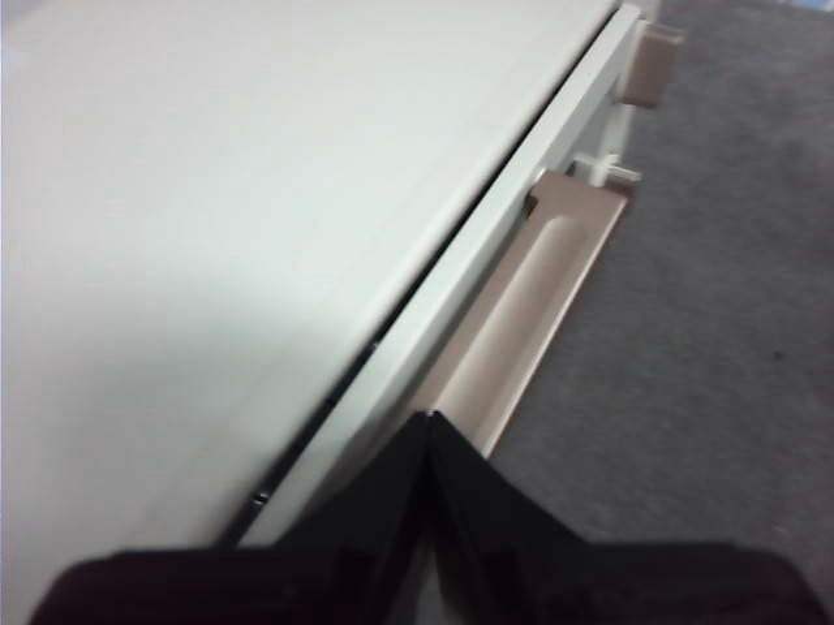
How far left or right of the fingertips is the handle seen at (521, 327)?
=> 2.2 cm to the right
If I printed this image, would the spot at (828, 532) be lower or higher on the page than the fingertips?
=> lower
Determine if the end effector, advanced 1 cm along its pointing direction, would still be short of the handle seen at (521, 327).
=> yes
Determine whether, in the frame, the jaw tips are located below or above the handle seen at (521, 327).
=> below
